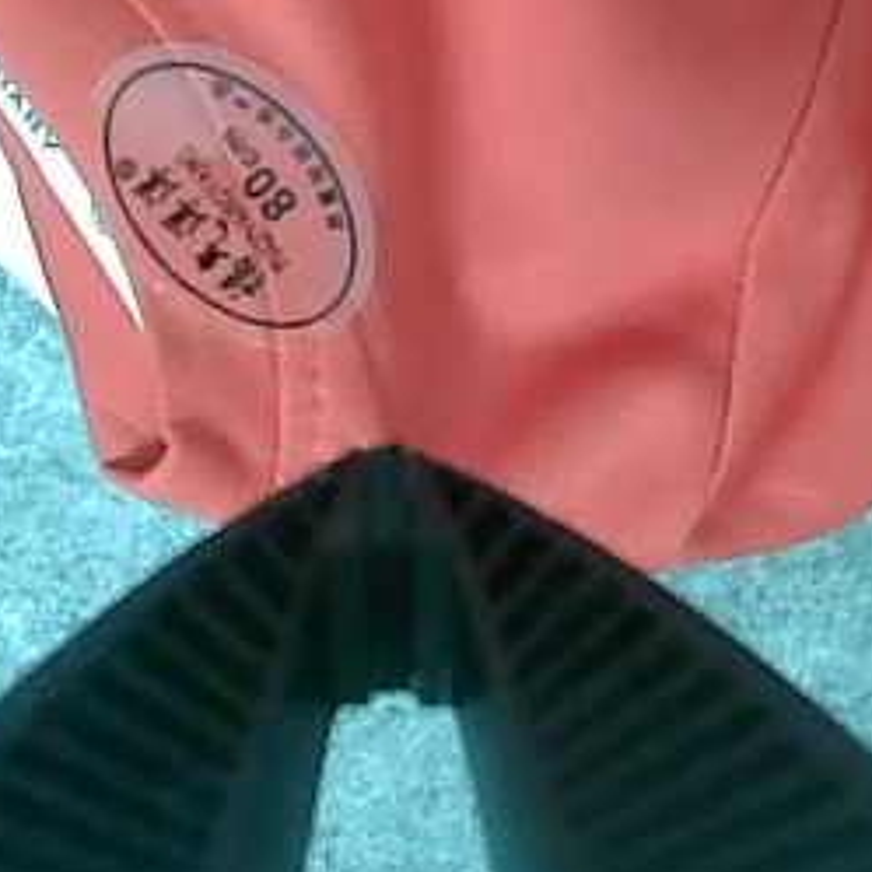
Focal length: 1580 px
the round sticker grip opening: 2.3 cm
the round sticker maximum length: 3.6 cm
